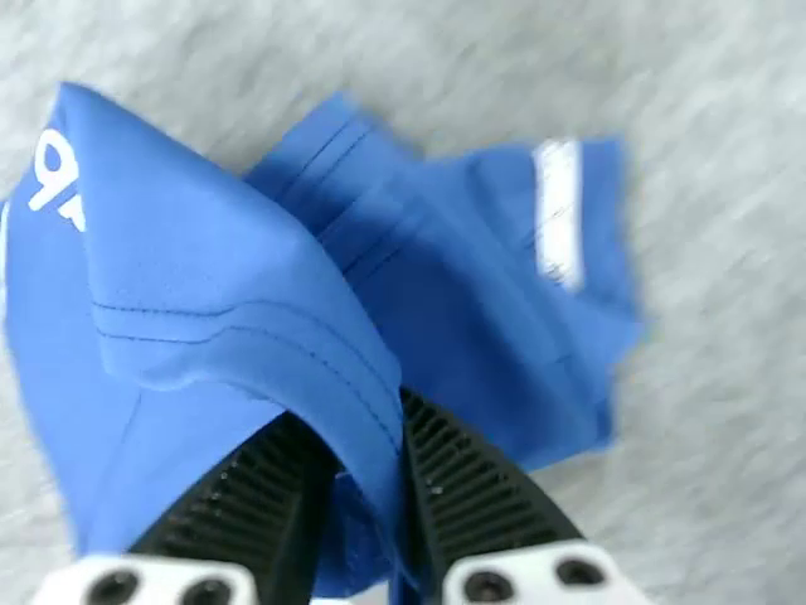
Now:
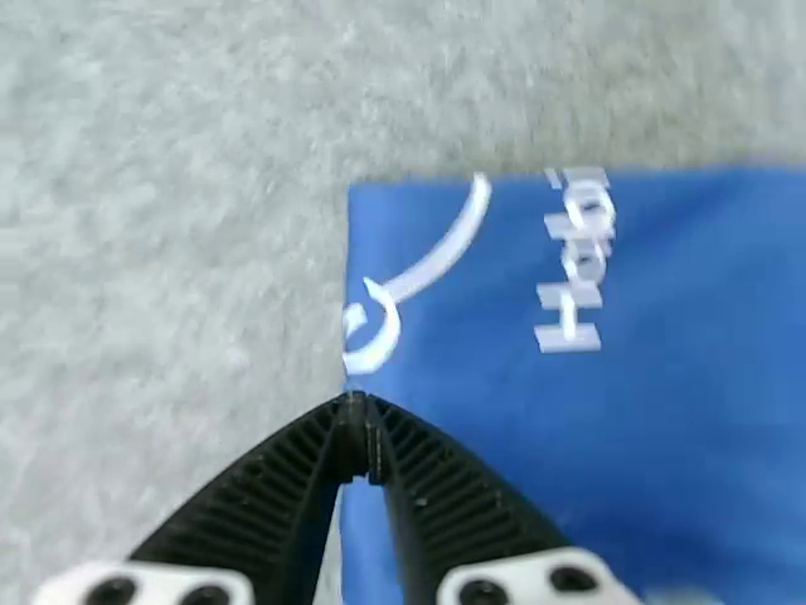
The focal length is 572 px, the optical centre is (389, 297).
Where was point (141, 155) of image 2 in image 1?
out of view
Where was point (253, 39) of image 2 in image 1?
out of view
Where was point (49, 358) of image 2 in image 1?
out of view
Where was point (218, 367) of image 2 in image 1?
out of view
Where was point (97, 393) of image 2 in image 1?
out of view
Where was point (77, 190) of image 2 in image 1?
out of view
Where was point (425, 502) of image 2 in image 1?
on the gripper
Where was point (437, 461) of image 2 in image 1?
on the gripper
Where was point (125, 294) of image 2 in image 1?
out of view
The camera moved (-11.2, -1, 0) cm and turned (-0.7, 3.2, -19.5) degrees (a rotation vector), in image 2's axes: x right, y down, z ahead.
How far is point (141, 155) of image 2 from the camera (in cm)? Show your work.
Match in image 1: out of view, so can't triangulate
Depth by eye ≈ 17.3 cm
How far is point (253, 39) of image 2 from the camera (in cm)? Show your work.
Match in image 1: out of view, so can't triangulate
Depth by eye ≈ 17.0 cm
